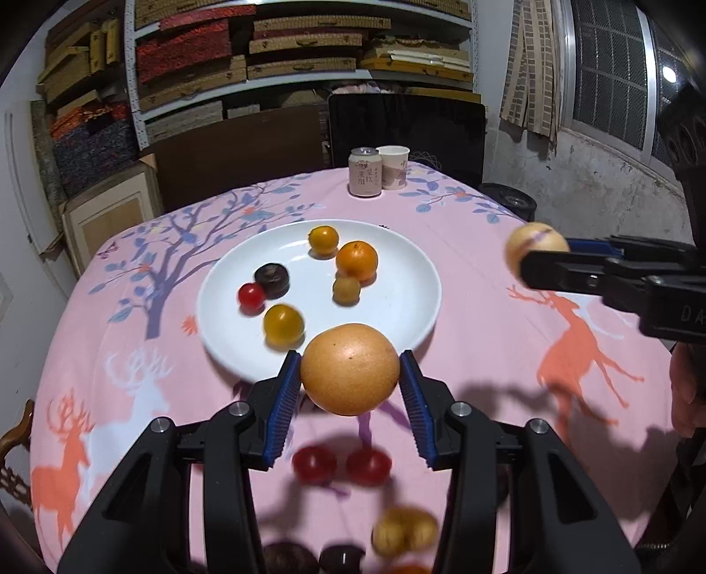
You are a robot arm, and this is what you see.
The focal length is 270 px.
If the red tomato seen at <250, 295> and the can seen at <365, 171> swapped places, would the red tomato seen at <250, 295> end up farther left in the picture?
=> no
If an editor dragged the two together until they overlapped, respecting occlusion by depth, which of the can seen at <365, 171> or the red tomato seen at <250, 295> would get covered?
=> the can
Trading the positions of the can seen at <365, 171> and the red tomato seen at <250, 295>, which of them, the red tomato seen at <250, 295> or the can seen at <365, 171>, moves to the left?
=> the can
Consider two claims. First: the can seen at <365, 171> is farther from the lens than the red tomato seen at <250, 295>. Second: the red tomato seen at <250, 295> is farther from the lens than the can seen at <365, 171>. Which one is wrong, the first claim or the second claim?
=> the second claim
